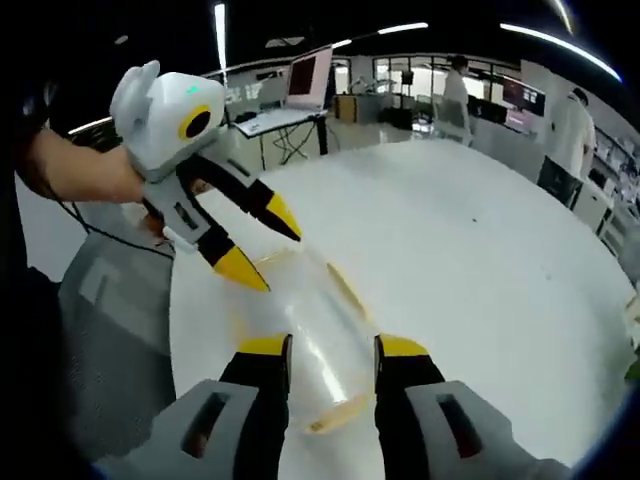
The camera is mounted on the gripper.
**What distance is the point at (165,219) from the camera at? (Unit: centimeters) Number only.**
11.9

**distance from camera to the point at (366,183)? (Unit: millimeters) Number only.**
503

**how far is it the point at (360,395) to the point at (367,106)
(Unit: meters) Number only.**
5.098

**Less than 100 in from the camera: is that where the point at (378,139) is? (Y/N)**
N

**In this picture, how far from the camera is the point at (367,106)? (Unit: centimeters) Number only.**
400.8

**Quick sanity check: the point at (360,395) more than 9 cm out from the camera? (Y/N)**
Y

